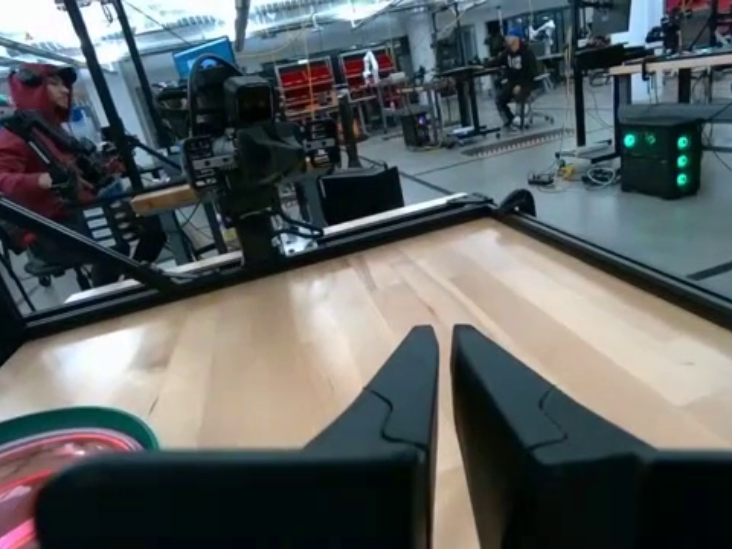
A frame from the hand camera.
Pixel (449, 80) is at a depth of sixteen feet.
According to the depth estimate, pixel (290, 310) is two feet from the camera.
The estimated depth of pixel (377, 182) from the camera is seven feet.
